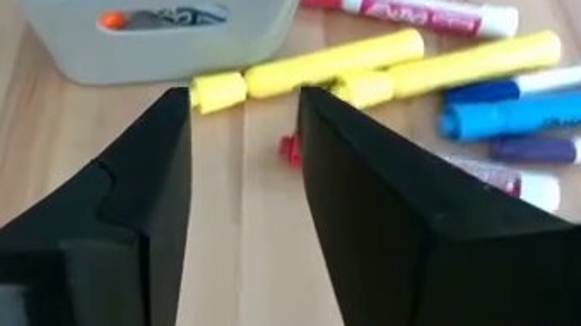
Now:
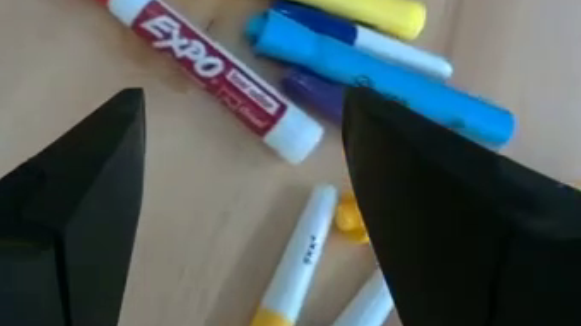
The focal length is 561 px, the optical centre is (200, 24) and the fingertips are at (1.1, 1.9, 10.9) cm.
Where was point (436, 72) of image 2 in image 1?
out of view
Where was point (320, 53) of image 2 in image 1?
[506, 117]
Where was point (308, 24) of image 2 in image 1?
[483, 99]
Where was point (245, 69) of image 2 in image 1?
[468, 162]
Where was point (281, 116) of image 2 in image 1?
[520, 185]
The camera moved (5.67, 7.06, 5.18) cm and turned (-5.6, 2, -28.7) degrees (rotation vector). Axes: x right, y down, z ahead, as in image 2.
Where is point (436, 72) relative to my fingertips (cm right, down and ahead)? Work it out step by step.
Match in image 1: out of view, so can't triangulate
Estimated depth: about 24.4 cm
Right of the camera = (x - centre x) * depth / focal length = (436 - 200) * 24.4 / 561 = 10.3 cm
Down from the camera = (y - centre y) * depth / focal length = (72 - 24) * 24.4 / 561 = 2.1 cm
Offset = (right, down, depth) - fingertips = (10.3, 2.1, 24.4) - (1.1, 1.9, 10.9) = (9.2, 0.2, 13.5) cm
Would closing now pinch that exact spot? no
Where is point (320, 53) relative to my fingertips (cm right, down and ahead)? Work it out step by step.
Match in image 1: (506, 117)
Lens distortion: small
Without the rotation = (506, 117) rotated by (5.6, -2, 28.7) degrees = (410, 187)
Disparity in y = 187 - 53 = 134 px
Pixels from centre = 187 - 24 = 163 px
Depth = (focal length * move down - pixels from centre * move ahead) / disparity = (561 * 7.06 - 163 * 5.18) / 134 = (3960.66 - 844.34) / 134 = 3116.32 / 134 = 23.3 cm
Right of the camera = (x - centre x) * depth / focal length = (320 - 200) * 23.3 / 561 = 5.0 cm
Down from the camera = (y - centre y) * depth / focal length = (53 - 24) * 23.3 / 561 = 1.2 cm
Offset = (right, down, depth) - fingertips = (5.0, 1.2, 23.3) - (1.1, 1.9, 10.9) = (3.9, -0.7, 12.4) cm
Would closing now pinch that exact spot? no
